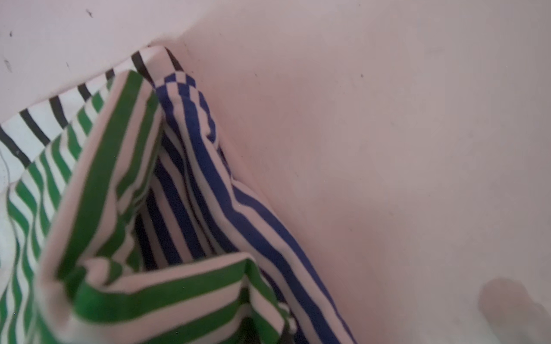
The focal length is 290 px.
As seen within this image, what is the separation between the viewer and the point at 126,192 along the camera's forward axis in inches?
3.53

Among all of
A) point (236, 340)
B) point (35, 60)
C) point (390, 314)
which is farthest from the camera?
point (35, 60)

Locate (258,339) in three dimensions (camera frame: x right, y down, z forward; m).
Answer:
(-0.005, 0.047, 0.085)

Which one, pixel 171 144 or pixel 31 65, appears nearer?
pixel 171 144

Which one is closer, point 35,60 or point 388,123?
point 388,123

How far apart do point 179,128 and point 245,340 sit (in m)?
0.080

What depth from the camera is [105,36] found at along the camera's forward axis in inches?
6.66

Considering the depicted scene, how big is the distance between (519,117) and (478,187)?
0.089 feet

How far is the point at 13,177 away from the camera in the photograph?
16.7 cm

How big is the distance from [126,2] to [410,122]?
16.6 cm

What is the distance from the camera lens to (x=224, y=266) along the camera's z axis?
0.088 metres

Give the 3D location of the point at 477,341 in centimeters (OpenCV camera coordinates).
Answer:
(6.9, 5.4, 10.0)

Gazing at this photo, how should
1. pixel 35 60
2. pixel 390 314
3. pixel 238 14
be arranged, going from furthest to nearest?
pixel 35 60 → pixel 238 14 → pixel 390 314

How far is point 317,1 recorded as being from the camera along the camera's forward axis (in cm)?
13.5

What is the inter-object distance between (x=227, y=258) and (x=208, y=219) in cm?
2.9

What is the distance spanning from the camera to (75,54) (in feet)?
0.572

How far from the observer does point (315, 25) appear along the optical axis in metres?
0.133

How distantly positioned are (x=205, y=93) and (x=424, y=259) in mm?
118

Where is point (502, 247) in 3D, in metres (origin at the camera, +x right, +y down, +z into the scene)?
(0.078, 0.024, 0.102)

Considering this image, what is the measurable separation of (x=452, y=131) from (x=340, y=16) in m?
0.066

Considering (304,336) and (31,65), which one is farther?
(31,65)

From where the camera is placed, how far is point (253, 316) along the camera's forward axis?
8.8cm

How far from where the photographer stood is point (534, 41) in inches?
4.29
